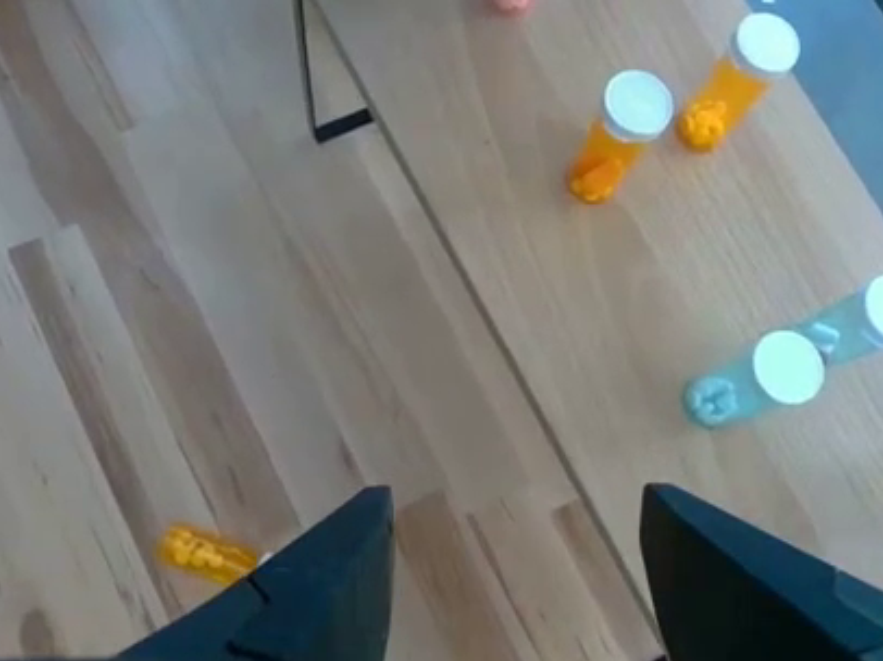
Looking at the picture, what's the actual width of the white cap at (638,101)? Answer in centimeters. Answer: 2.6 centimeters
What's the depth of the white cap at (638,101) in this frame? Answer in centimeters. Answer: 25.7 centimeters
